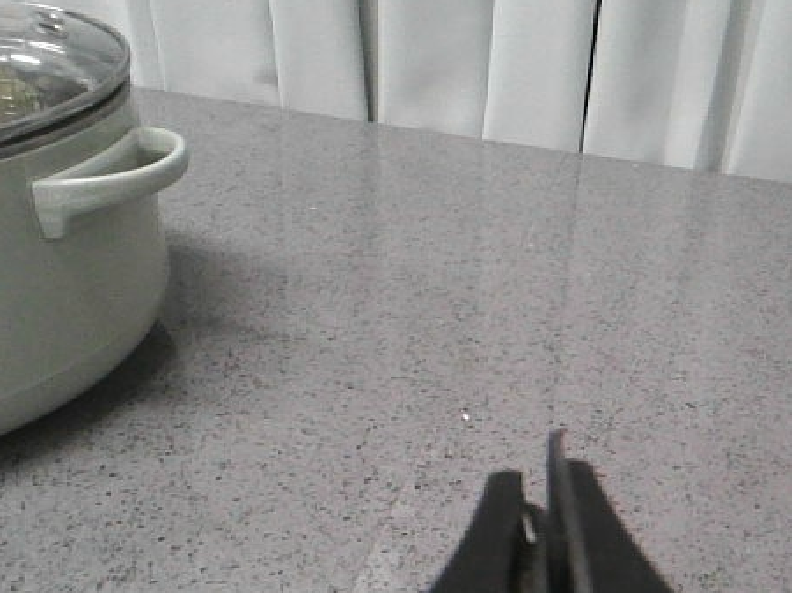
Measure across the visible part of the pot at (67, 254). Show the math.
Physical span ≈ 18.0 cm
Edges: (78, 14), (78, 393)
Span in pixels = 393 - 14 = 379 px
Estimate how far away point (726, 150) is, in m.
0.77
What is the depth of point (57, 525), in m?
0.35
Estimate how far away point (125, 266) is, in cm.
39.2
